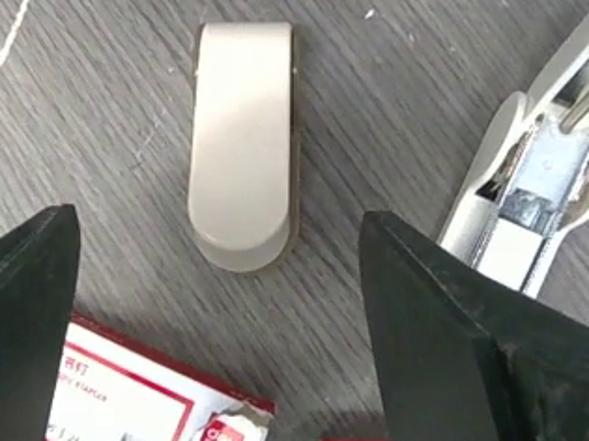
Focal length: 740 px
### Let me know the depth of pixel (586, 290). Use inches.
8.1 in

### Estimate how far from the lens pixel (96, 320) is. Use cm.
20.7 cm

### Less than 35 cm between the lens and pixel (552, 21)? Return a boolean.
true

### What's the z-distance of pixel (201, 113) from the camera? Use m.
0.174 m

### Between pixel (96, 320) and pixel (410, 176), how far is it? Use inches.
3.8 in

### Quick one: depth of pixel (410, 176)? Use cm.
20.5 cm

